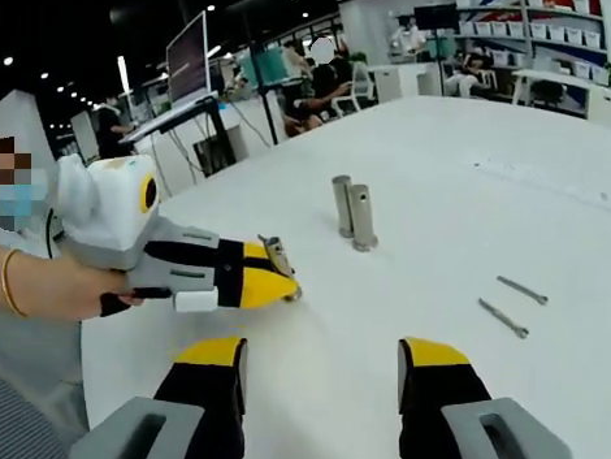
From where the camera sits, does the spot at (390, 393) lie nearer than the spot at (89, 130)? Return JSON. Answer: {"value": true}
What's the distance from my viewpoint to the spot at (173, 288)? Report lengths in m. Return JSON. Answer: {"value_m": 0.166}
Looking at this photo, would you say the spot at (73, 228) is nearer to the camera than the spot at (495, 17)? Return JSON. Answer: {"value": true}
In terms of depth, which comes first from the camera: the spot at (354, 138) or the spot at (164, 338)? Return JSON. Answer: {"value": "spot at (164, 338)"}
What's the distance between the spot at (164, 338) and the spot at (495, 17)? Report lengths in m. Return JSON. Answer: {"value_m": 5.932}
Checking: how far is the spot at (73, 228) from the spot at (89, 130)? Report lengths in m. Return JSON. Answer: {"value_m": 5.510}
